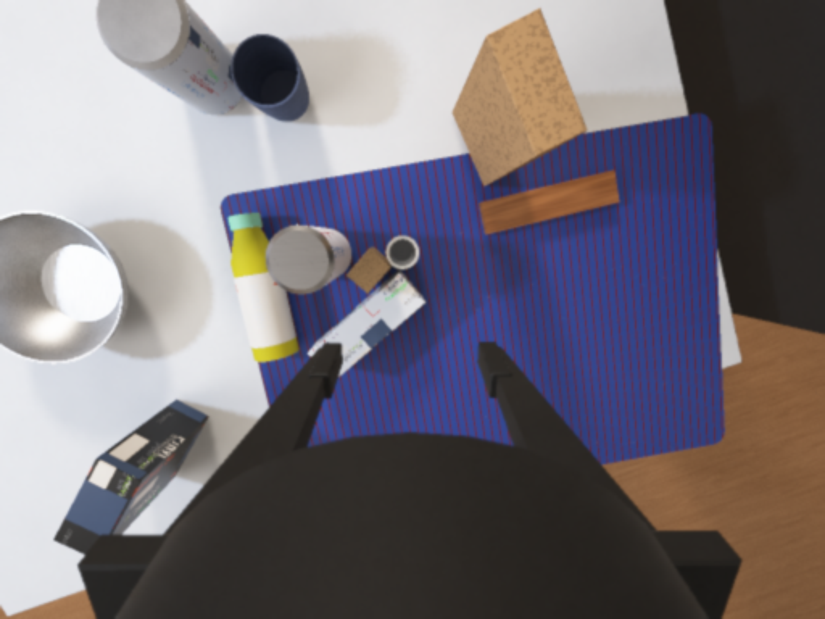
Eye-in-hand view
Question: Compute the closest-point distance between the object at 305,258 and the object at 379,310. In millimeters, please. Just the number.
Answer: 37

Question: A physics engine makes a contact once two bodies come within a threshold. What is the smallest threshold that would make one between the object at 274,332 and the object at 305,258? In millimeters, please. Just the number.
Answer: 20

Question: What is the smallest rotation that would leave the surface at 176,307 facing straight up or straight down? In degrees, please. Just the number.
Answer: 0

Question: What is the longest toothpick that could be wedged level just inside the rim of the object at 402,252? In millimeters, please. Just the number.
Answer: 26

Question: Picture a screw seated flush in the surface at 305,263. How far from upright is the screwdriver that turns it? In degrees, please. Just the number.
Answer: 0

